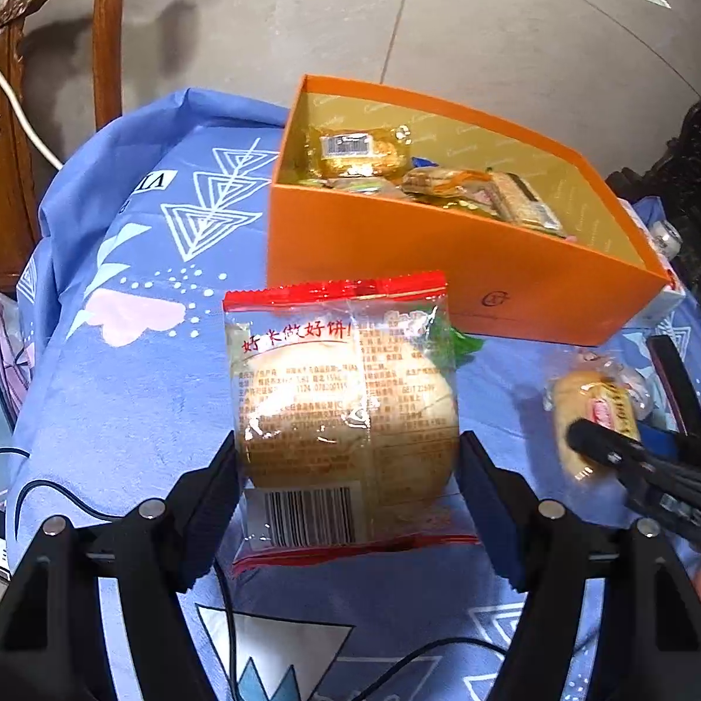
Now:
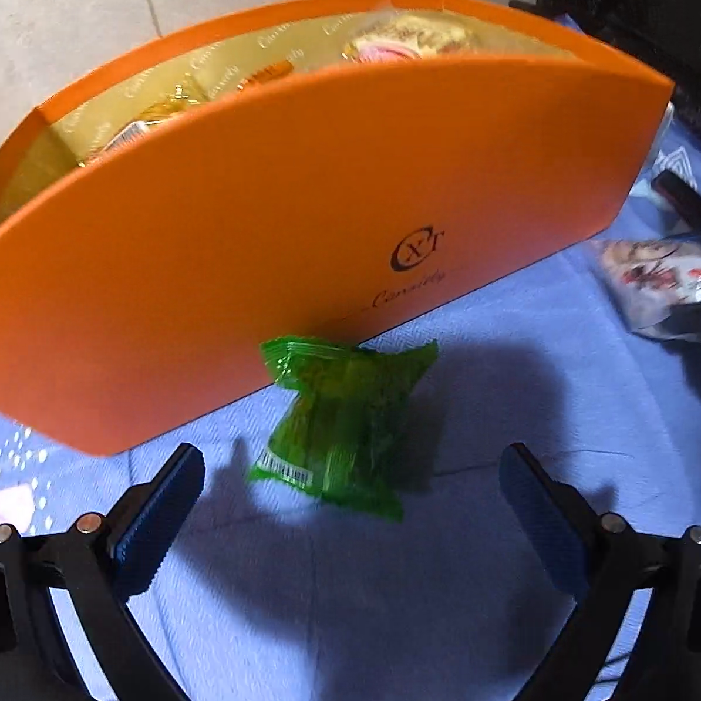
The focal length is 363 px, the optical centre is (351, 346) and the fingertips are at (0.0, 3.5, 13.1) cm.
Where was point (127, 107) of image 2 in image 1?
[360, 117]
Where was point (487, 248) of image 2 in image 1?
[524, 317]
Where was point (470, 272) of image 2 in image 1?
[515, 326]
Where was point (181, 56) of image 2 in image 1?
[408, 108]
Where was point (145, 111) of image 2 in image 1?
[372, 130]
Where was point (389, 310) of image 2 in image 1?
[469, 321]
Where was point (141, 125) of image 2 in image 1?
[368, 140]
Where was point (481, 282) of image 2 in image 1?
[513, 334]
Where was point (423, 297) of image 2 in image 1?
[485, 324]
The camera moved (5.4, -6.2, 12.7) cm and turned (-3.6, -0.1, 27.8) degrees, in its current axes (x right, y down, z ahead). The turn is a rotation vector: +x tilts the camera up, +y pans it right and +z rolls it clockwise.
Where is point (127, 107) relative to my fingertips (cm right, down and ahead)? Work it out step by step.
Same point in image 1: (360, 117)
Lens distortion: too large to triangulate
Depth: about 17.9 cm
Right of the camera: about -16.1 cm
Down from the camera: about -17.2 cm
From the fingertips = (right, down, depth) - fingertips = (-16.1, -17.2, 17.9) - (0.0, 3.5, 13.1) = (-16.1, -20.7, 4.8) cm
Between the fingers? no
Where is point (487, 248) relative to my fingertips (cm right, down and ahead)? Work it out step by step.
Same point in image 1: (524, 317)
Lens distortion: too large to triangulate
Depth: about 13.9 cm
Right of the camera: about 5.6 cm
Down from the camera: about -4.1 cm
From the fingertips = (right, down, depth) - fingertips = (5.6, -4.1, 13.9) - (0.0, 3.5, 13.1) = (5.6, -7.6, 0.8) cm
Between the fingers? no
